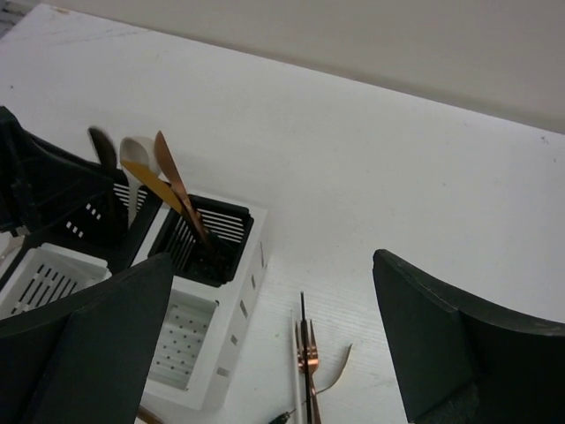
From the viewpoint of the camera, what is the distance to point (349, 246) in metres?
0.47

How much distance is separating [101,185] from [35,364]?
1.011ft

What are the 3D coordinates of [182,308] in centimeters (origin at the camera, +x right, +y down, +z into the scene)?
(-11.8, 10.9, 40.4)

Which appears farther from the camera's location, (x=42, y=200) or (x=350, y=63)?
(x=350, y=63)

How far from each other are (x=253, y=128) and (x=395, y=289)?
0.48m

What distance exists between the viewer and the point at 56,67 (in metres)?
0.61

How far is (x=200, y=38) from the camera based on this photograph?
64.9 centimetres

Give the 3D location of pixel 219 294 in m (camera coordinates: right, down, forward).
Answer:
(-0.058, 0.071, 0.311)

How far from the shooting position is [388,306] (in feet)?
0.42

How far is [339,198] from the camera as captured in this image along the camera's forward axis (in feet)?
1.67

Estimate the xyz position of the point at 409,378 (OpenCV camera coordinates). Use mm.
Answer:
(39, 51, 108)

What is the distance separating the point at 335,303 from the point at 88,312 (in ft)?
1.25

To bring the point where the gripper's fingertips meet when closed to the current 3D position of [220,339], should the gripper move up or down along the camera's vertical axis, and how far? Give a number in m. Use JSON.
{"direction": "down", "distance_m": 0.087}

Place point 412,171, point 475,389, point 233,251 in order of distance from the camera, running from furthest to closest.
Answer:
point 412,171 > point 233,251 > point 475,389

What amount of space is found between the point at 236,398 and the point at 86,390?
0.34 m

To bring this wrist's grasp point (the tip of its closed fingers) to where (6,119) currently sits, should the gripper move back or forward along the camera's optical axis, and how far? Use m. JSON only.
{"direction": "forward", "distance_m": 0.085}

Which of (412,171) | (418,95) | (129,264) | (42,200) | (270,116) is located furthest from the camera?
(418,95)

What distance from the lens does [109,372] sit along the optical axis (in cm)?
9.6

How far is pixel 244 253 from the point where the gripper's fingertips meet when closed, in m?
0.19

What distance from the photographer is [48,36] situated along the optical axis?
0.65 meters

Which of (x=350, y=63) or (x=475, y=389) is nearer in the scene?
(x=475, y=389)

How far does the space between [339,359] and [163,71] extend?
54.8cm

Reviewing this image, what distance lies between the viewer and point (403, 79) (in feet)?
1.96

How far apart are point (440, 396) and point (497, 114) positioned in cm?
65.0

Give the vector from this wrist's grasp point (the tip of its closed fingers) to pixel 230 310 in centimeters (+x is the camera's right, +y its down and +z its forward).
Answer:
(-4.2, 6.5, 15.7)

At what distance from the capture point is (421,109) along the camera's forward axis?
593 mm

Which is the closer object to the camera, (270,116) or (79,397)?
(79,397)
